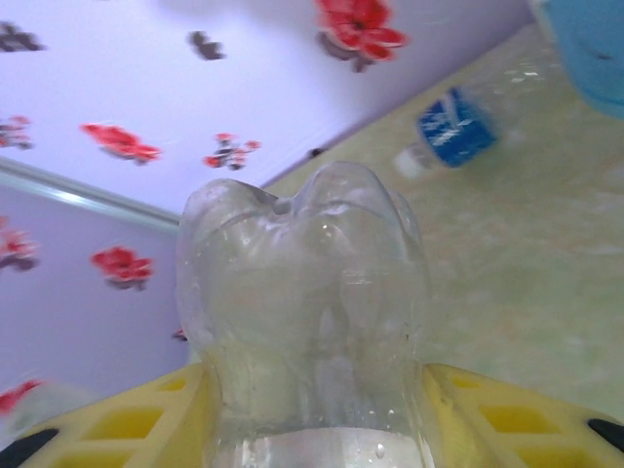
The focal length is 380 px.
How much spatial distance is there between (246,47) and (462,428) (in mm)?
461

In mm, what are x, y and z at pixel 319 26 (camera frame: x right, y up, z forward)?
(5, 225, 408)

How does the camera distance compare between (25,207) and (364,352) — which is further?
(25,207)

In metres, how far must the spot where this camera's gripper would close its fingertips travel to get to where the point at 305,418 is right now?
0.020

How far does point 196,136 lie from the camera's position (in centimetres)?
58.8

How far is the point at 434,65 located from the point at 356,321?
0.447 meters

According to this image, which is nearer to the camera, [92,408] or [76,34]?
[92,408]

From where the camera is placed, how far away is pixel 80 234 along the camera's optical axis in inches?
28.95

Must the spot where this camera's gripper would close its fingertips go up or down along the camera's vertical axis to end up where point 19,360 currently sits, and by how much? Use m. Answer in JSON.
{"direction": "down", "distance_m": 0.172}

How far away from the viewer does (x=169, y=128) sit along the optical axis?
0.574m

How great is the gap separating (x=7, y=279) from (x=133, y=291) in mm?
205

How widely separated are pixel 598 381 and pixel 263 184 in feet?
1.870

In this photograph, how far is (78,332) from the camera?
2.255 feet

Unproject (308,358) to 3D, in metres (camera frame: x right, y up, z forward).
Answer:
(-0.001, -0.025, 0.077)

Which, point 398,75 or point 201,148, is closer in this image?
point 398,75

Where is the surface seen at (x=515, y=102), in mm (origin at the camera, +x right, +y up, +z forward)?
(190, 125, 356)

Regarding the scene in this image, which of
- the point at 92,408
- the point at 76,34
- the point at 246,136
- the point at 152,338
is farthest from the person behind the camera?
the point at 152,338

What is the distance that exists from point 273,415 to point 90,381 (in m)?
0.758

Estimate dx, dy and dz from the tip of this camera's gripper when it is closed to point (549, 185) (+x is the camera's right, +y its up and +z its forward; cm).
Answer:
(19.3, 7.7, 21.9)

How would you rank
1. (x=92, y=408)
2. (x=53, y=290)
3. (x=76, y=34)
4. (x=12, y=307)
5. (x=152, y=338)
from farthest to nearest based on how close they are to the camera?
1. (x=152, y=338)
2. (x=53, y=290)
3. (x=12, y=307)
4. (x=76, y=34)
5. (x=92, y=408)

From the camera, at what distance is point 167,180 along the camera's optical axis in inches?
28.11

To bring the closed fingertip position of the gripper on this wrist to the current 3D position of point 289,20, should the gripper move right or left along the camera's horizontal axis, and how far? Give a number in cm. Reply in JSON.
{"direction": "left", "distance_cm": 2.9}

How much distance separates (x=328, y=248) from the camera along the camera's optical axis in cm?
7.8

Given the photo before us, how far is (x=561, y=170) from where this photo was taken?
308 millimetres

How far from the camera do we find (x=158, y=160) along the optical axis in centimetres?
65.5

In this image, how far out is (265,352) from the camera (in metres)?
0.078

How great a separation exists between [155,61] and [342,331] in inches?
19.38
